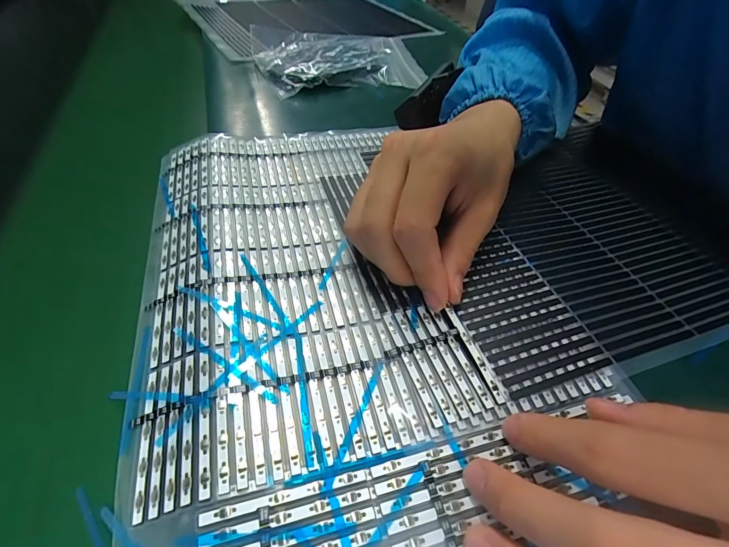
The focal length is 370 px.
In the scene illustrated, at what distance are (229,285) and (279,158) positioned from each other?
0.430ft

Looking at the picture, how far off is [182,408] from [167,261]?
9.5cm

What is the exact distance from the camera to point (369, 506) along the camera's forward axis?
138 mm

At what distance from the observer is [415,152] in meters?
0.18

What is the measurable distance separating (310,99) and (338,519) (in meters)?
0.36

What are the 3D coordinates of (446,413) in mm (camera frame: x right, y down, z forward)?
(36, 61, 162)

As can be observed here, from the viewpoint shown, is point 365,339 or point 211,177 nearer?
point 365,339

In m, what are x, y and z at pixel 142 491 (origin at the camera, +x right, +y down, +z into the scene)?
(-0.084, 0.083, 0.140)

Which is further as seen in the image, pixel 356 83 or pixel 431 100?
pixel 356 83

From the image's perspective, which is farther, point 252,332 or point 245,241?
point 245,241

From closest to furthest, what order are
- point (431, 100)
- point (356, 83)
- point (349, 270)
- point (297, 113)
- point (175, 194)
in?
point (349, 270), point (175, 194), point (431, 100), point (297, 113), point (356, 83)

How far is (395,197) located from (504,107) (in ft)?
0.43

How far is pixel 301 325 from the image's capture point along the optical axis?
0.19 metres

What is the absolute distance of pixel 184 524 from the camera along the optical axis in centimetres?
12.9

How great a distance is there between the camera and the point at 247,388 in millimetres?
161

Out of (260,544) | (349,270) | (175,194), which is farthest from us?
(175,194)

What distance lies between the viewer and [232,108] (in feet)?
1.11

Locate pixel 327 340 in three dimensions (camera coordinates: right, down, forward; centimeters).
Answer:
(-1.9, 3.3, 18.5)

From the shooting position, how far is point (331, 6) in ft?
2.10

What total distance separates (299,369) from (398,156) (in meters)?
0.12

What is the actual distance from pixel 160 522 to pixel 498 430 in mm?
136

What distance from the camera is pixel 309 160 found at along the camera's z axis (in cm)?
28.6

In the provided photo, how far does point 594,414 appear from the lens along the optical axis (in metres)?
0.15
